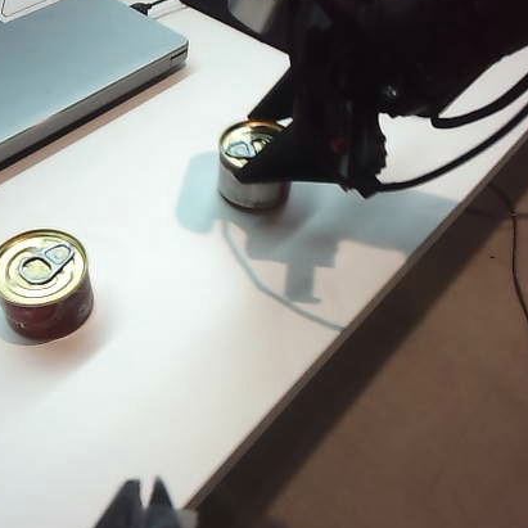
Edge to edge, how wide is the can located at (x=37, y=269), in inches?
roughly 2.0 in
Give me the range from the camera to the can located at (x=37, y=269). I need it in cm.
roughly 32.1 cm
